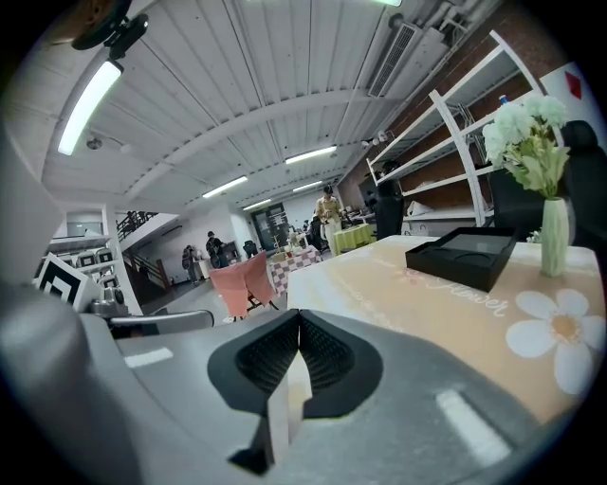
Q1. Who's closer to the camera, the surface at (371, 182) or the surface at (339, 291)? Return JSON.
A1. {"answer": "surface at (339, 291)"}

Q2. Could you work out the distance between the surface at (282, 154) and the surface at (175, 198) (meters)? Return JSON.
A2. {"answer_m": 3.12}

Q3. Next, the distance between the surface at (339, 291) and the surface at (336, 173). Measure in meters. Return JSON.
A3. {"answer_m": 5.54}

